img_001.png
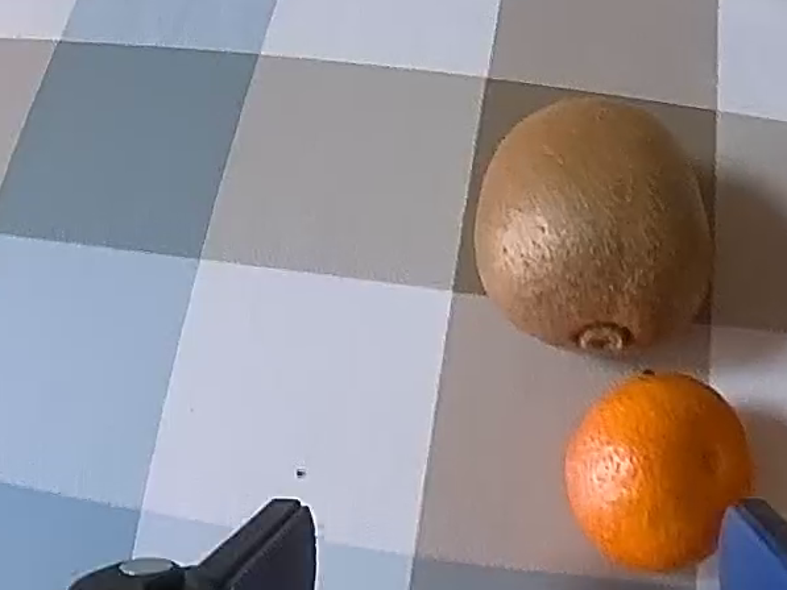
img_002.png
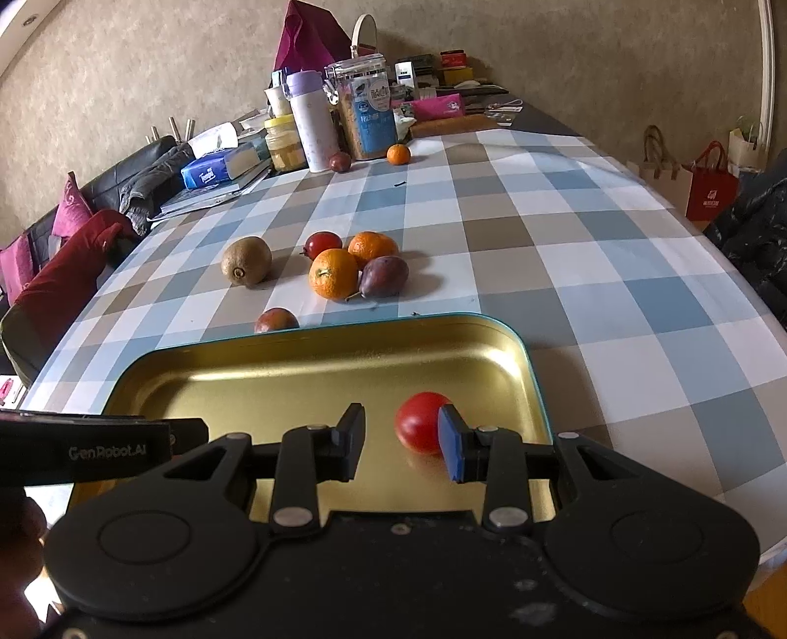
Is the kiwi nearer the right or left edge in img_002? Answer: Left
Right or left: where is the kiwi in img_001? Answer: Right
